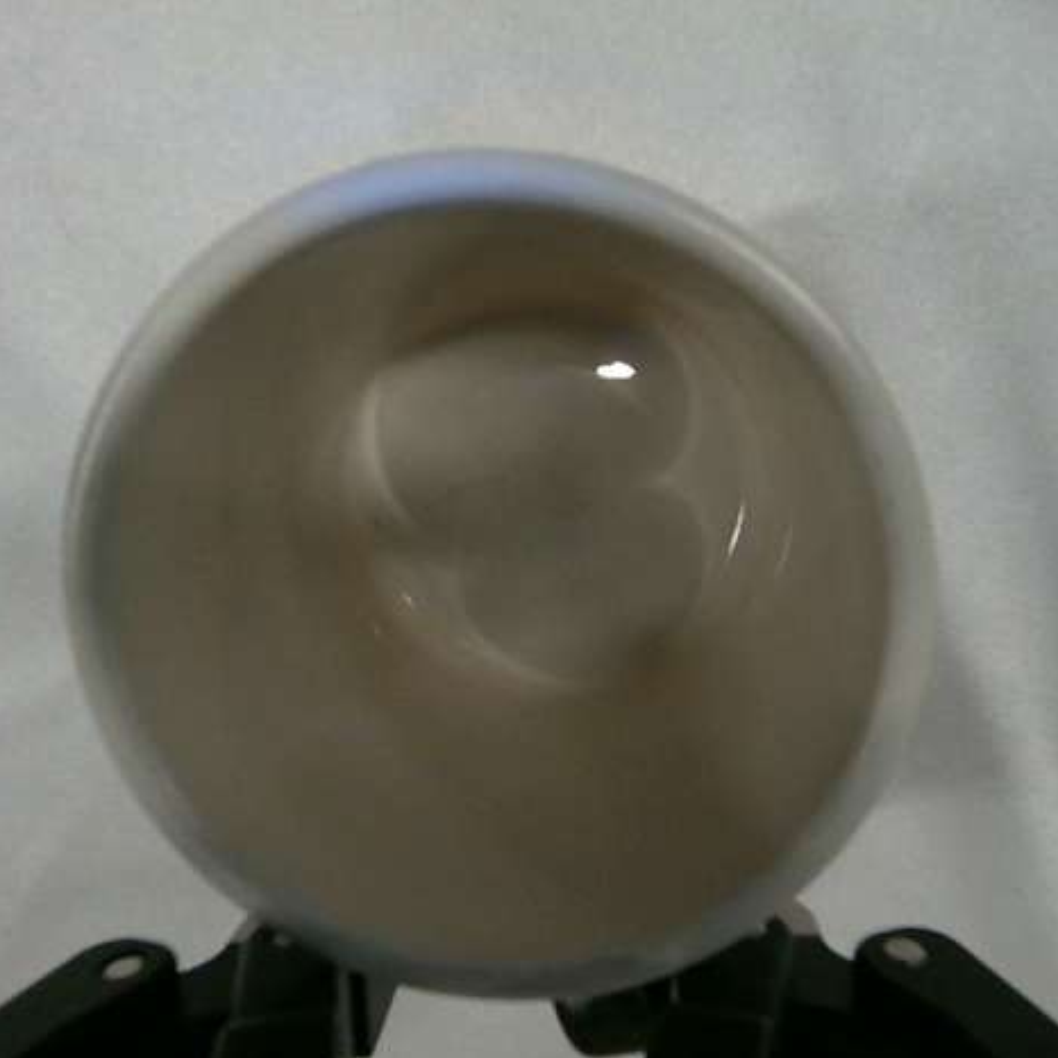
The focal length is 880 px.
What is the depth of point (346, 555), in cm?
16.3
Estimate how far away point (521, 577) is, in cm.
17.6
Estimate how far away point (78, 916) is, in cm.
22.0
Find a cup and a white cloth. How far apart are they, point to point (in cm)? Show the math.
Cup: pixel (505, 580), depth ≈ 17.7 cm
White cloth: pixel (1038, 185), depth ≈ 17.9 cm
Gap across the image ≈ 13.6 cm
Depth gap = 17.9 − 17.7 = 0.2 cm
Distance = √(gap across the image² + depth gap²) = √(13.6² + 0.2²) = 13.6 cm
